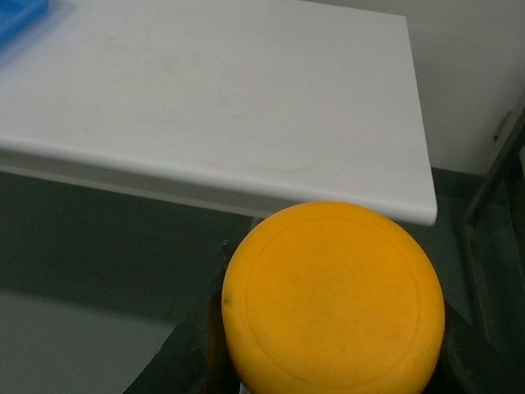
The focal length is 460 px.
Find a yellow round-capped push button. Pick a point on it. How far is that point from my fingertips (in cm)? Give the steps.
Where the fingertips would meet: pixel (312, 272), depth ≈ 10.1 cm
Yellow round-capped push button: pixel (332, 303), depth ≈ 7.3 cm
Ahead = object depth - fingertip depth = 7.3 - 10.1 = -2.8 cm
Right of the fingertips ≈ 0.1 cm
Down from the fingertips ≈ -0.2 cm
Total distance = √(ahead² + right² + down²) = √((-2.8)² + 0.1² + (-0.2)²) = 2.8 cm
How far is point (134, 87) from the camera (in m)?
0.58
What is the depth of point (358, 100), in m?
0.61
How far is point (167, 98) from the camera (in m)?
0.57
